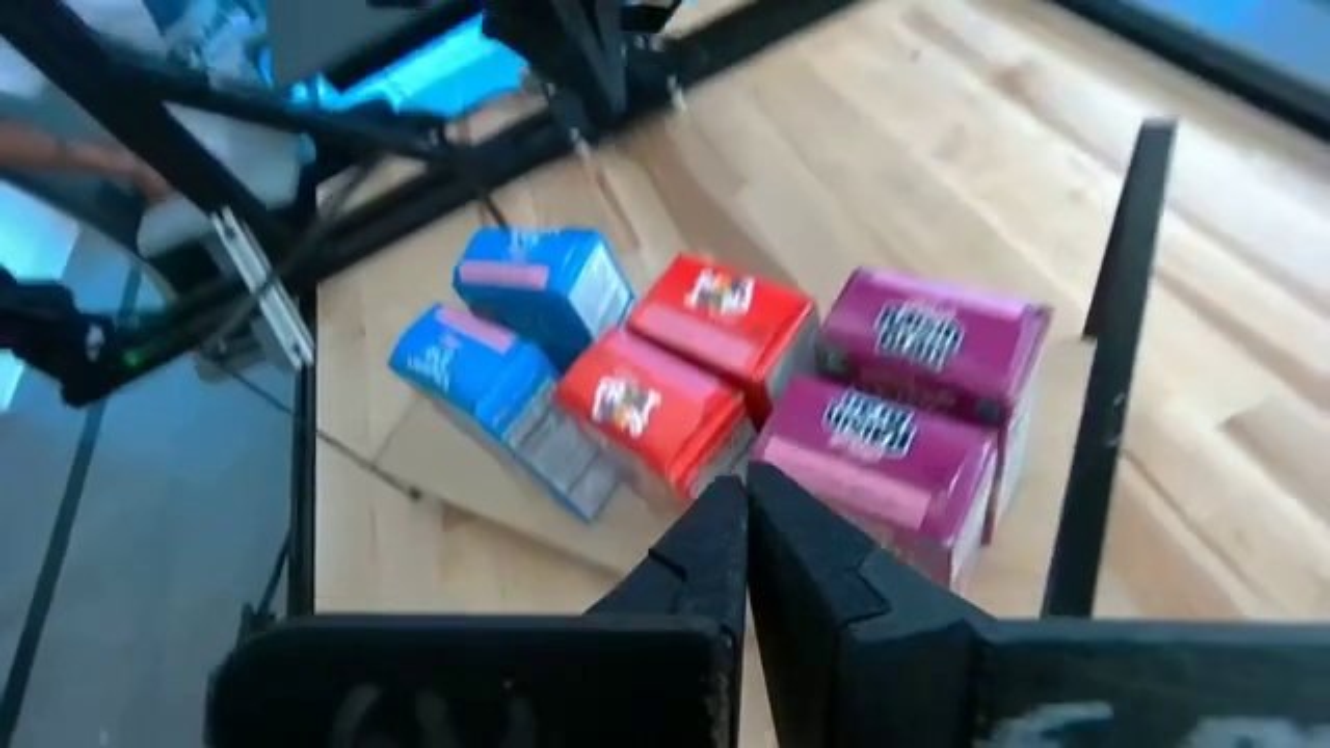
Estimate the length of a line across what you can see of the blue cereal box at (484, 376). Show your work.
True size: about 13.6 cm
Edge pixels: (413, 323), (616, 476)
Size in pixels = sqrt((616 - 413)^2 + (476 - 323)^2) = 254 px
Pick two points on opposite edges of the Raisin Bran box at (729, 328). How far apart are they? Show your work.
True size: about 4.4 cm
Edge pixels: (702, 366), (766, 281)
Size in pixels = sqrt((766 - 702)^2 + (366 - 281)^2) = 106 px
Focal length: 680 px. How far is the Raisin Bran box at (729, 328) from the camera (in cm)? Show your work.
Depth = focal length * true size / size in pixels = 680 * 4.4 / 106 = 28.2 cm
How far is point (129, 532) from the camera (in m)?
1.888
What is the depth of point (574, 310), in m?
0.320
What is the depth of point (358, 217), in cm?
70.0
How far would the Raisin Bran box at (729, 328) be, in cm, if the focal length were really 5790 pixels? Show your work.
Depth = focal length * true size / size in pixels = 5790 * 4.4 / 106 = 240.3 cm
